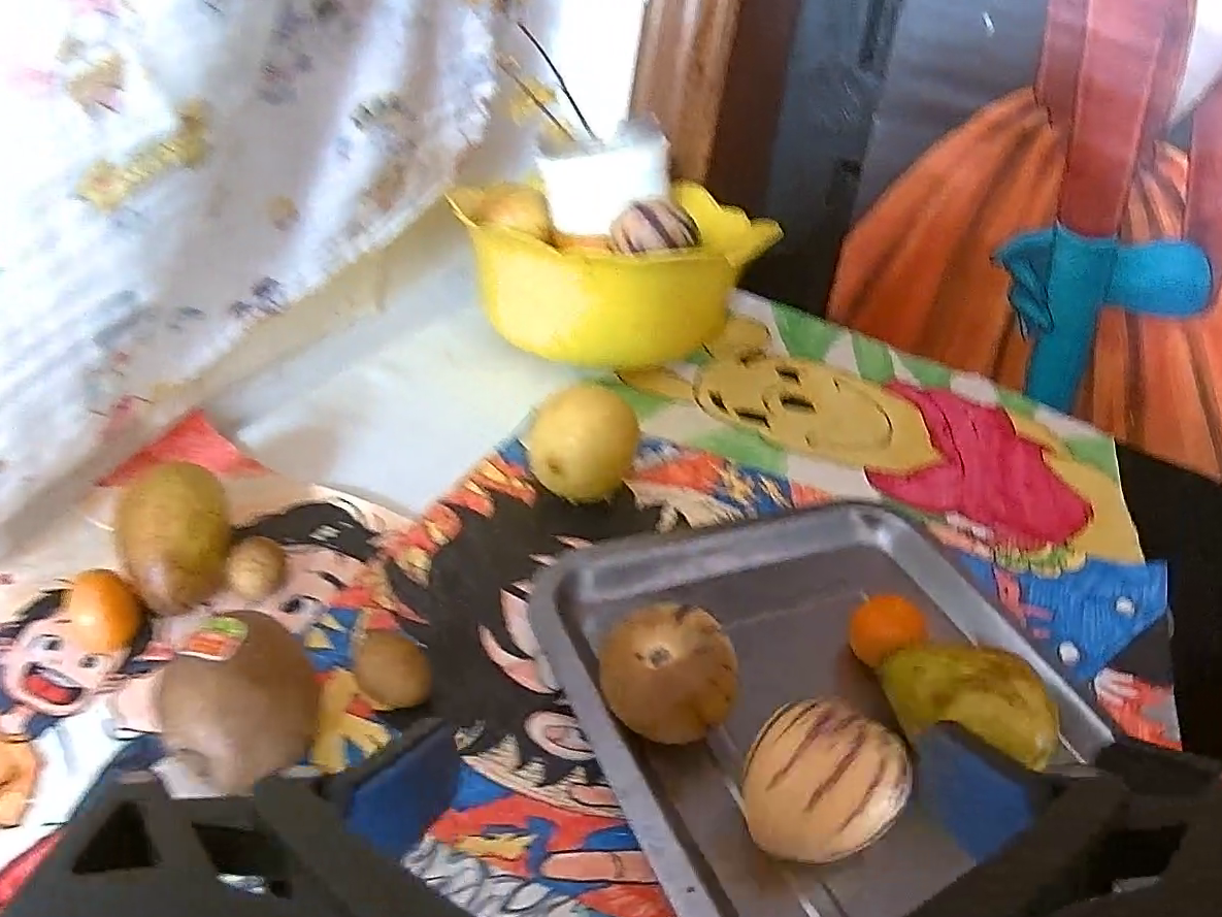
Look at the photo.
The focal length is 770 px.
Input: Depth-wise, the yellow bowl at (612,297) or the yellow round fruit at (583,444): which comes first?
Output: The yellow round fruit.
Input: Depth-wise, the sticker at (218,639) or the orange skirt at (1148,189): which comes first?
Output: The sticker.
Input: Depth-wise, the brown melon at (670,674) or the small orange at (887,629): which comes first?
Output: The brown melon.
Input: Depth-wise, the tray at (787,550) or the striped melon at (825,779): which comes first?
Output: The striped melon.
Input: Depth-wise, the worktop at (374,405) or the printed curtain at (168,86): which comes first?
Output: The printed curtain.
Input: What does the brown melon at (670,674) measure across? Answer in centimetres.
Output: Around 4.8 cm.
